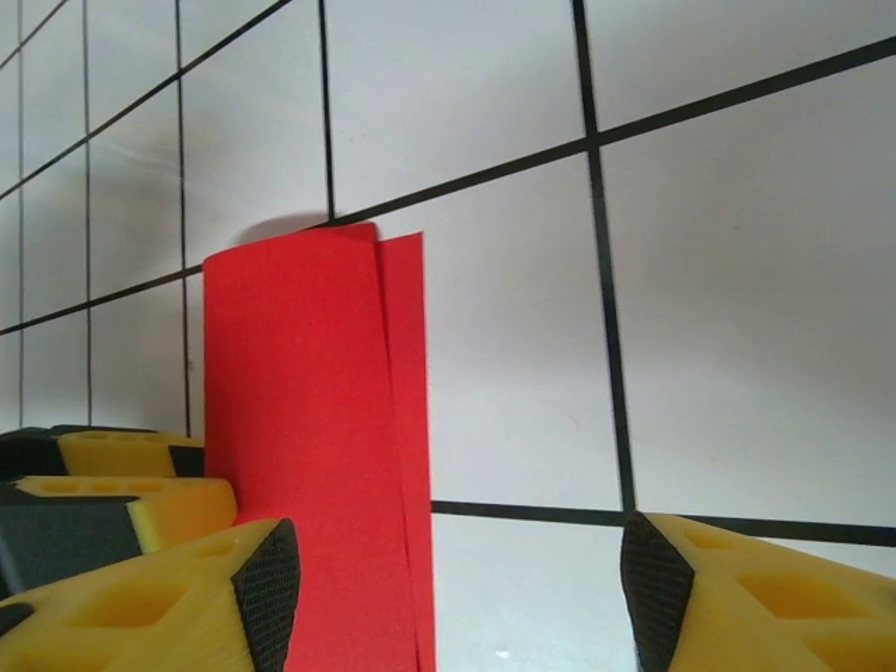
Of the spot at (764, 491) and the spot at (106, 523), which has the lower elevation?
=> Of the spot at (764, 491) and the spot at (106, 523), the spot at (764, 491) is lower.
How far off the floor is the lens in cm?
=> The camera is 14.3 cm above the floor.
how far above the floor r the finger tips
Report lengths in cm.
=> To bring its tips level with the floor, the hand must descend 6.4 cm.
